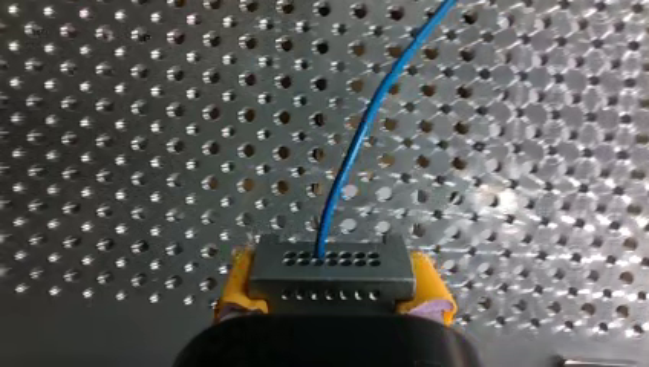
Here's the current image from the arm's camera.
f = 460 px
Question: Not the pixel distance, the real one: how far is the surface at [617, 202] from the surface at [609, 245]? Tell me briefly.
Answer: I get 25 millimeters.

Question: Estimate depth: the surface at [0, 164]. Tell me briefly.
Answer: Close to 266 millimeters.

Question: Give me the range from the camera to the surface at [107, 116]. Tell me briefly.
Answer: 262 millimeters.

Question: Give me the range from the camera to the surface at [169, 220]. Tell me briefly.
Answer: The depth is 267 millimeters.

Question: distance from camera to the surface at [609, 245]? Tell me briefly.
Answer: Estimated at 263 millimeters.

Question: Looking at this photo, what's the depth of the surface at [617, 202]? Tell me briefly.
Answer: 260 millimeters or so.

